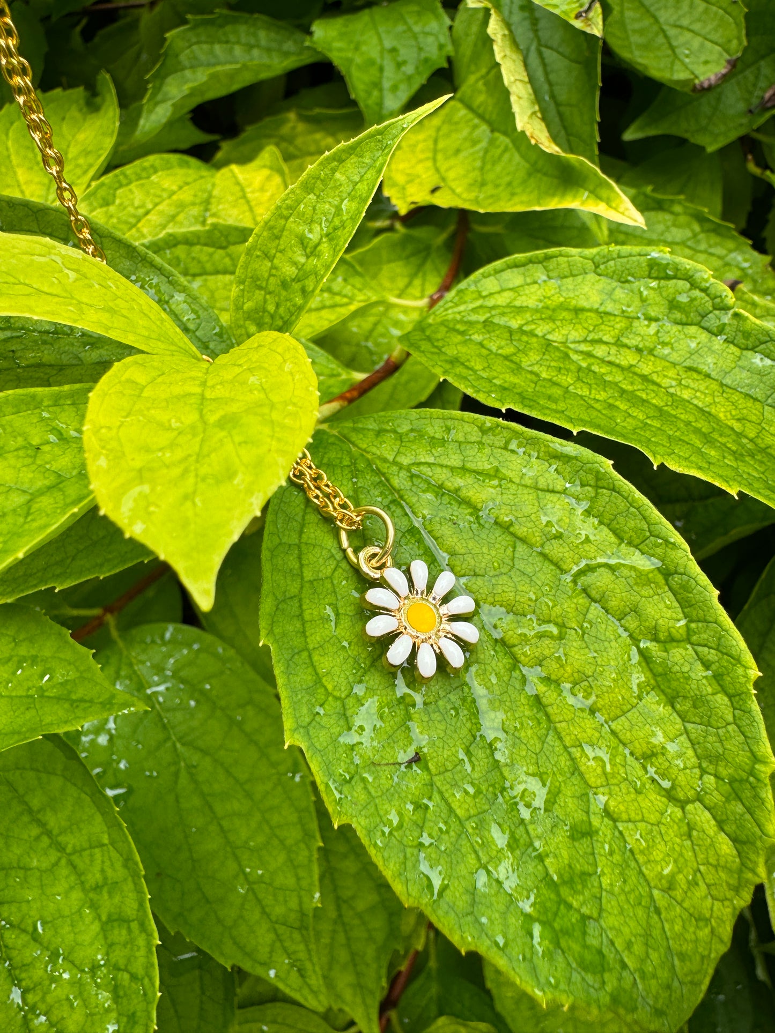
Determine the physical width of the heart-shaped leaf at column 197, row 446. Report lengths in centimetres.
approximately 2.2 cm

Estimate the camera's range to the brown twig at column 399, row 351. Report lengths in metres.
approximately 0.155 m

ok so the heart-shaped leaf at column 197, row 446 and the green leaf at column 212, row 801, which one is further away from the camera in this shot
the green leaf

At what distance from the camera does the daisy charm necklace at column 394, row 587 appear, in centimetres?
approximately 12.9 cm

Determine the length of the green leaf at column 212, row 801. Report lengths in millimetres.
approximately 50 mm

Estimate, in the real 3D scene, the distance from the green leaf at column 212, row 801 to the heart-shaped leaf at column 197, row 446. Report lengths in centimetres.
approximately 5.7 cm

